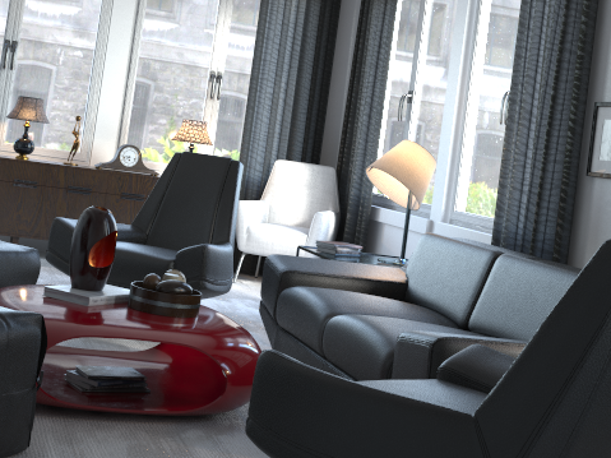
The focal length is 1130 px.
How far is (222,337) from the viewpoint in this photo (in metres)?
3.66

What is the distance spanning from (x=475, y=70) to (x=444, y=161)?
1.80 ft

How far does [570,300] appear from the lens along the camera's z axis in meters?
2.24

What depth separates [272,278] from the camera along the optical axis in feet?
16.0

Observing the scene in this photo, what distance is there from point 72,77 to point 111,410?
447 cm

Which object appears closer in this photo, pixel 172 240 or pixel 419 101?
pixel 172 240

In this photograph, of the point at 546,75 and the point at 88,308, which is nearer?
the point at 88,308

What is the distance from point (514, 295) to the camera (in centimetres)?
407

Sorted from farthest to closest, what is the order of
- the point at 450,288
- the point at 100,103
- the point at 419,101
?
1. the point at 100,103
2. the point at 419,101
3. the point at 450,288

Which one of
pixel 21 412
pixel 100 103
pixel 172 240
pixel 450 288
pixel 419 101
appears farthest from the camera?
pixel 100 103

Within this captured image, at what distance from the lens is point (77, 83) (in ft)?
24.8

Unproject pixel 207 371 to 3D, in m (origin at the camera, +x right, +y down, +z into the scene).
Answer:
(-0.36, 0.52, 4.25)

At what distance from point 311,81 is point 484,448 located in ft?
19.0

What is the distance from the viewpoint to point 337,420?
7.92ft

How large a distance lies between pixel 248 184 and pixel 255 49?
0.94 meters

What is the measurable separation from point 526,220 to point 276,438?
2.96m

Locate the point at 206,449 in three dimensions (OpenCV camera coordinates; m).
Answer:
(-0.29, 0.63, 3.34)

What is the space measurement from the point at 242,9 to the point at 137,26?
0.77 meters

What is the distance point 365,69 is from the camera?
7.62 metres

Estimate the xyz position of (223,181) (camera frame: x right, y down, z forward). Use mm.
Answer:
(-401, -232, 5547)

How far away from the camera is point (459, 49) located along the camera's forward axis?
643 cm

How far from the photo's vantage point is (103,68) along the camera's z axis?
299 inches

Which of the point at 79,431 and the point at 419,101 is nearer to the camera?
the point at 79,431
